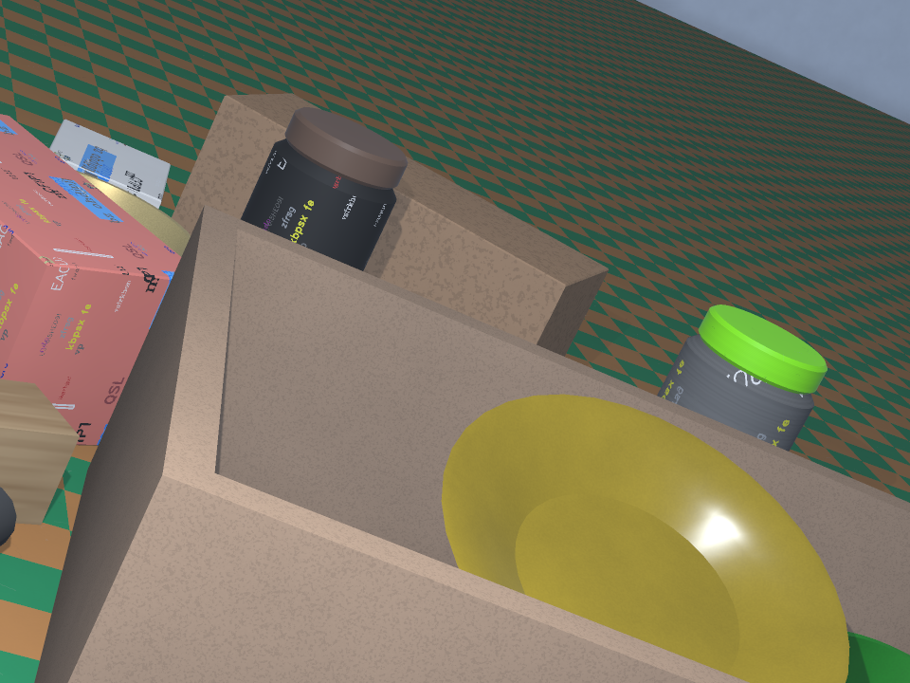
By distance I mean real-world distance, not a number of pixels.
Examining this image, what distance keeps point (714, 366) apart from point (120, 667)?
43.0 cm

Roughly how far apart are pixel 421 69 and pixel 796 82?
2168 millimetres

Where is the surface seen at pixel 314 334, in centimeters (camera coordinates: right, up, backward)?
(-5.4, 0.3, -74.3)

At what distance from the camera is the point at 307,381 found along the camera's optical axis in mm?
749

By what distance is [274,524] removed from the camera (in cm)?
50.0

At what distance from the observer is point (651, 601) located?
0.63 metres

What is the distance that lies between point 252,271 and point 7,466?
0.389 feet

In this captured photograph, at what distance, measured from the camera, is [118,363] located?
77.7cm

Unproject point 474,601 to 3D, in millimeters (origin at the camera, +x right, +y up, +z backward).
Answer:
(5, -69, -512)

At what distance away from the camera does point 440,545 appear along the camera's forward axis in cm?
77.8

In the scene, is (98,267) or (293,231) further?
(293,231)

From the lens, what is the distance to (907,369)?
5.658 feet

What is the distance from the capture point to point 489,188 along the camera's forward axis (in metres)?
1.63

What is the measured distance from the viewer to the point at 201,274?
25.85 inches

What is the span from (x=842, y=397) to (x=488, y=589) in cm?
102.4

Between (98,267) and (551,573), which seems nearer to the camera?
(551,573)

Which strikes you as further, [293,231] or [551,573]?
[293,231]
